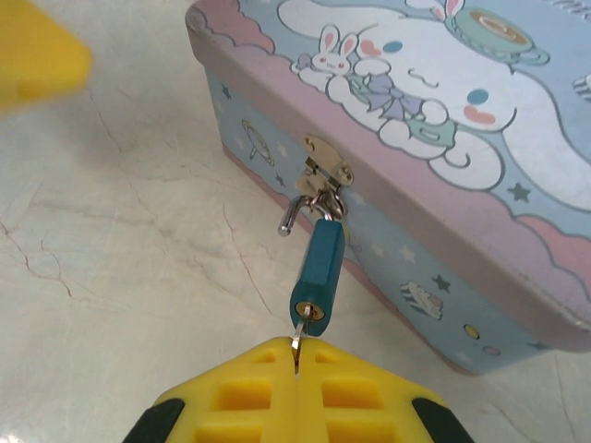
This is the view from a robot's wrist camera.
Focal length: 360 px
**Depth-wise, the brass hasp near (x=325, y=166) or pixel (x=376, y=264): which comes first?**
Looks like the brass hasp near (x=325, y=166).

**Find the distance between the key near (x=297, y=341) and the padlock near (x=321, y=268).**
The distance is about 20 mm.

**In this picture, how far from the camera is the key near (x=297, y=341)?**
Looks like 87 mm.

**Based on this photo, what's the distance between the brass hasp near (x=325, y=166) and pixel (x=360, y=71)?**
It comes to 34 mm.

**What distance is there between pixel (x=376, y=264) and pixel (x=565, y=156)?**
About 68 mm apart.

**What depth does the camera see the padlock near (x=321, y=268) at?**
Maybe 97 mm.

**From the camera, how far is pixel (x=544, y=184)?**
Its depth is about 95 mm.

**What's the camera's distance to pixel (x=360, y=71)?**
Roughly 119 mm.

